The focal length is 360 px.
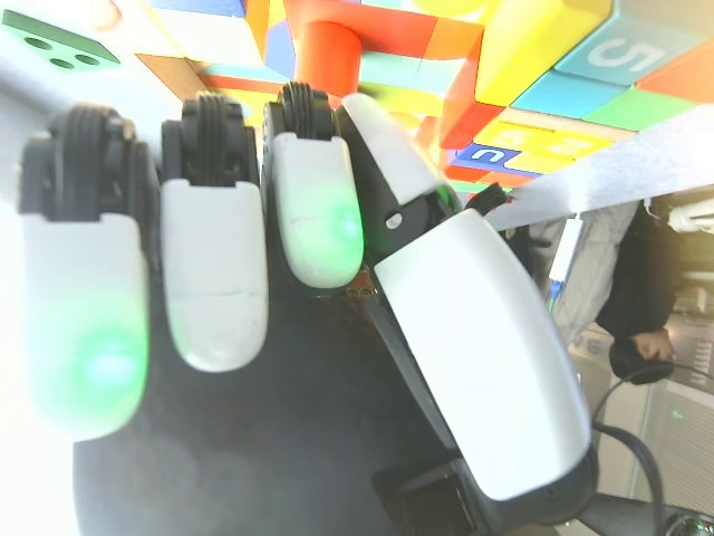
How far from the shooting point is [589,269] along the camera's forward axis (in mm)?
1260

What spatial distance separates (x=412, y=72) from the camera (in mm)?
183

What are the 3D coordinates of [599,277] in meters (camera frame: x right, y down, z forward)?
(0.872, -0.037, 1.262)

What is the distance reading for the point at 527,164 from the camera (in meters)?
0.211

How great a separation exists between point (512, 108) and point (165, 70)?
0.168 metres

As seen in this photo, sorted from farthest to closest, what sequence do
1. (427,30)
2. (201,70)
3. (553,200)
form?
1. (553,200)
2. (201,70)
3. (427,30)

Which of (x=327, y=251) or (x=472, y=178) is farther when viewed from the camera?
(x=472, y=178)

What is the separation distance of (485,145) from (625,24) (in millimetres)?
102

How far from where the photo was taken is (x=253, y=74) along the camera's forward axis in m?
0.204

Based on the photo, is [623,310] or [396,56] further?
[623,310]

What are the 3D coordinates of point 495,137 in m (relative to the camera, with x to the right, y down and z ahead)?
(0.069, -0.076, 0.177)

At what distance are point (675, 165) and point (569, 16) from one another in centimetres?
26.8

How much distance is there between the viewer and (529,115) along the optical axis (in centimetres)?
14.9

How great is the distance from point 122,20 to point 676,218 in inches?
46.57

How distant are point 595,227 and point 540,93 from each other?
1327 millimetres

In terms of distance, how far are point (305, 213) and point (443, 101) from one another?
0.185 metres

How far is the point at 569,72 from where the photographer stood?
113mm

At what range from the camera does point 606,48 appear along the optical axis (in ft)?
0.323

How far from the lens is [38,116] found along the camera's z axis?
0.314 meters

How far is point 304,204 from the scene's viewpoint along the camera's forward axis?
6.6 cm

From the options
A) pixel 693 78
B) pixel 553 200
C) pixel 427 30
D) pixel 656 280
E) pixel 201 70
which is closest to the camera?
pixel 693 78

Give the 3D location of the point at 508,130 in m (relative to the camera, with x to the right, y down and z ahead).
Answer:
(0.071, -0.075, 0.166)

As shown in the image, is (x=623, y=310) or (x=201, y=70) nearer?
(x=201, y=70)
